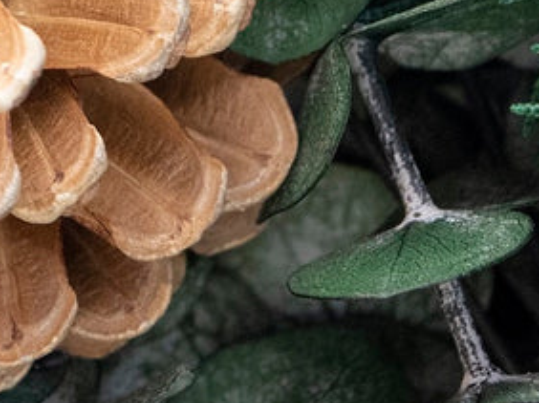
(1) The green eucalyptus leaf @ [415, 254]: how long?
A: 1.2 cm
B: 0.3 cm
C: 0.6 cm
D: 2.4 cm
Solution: D
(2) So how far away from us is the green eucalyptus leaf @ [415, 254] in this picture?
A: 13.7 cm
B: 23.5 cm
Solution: B
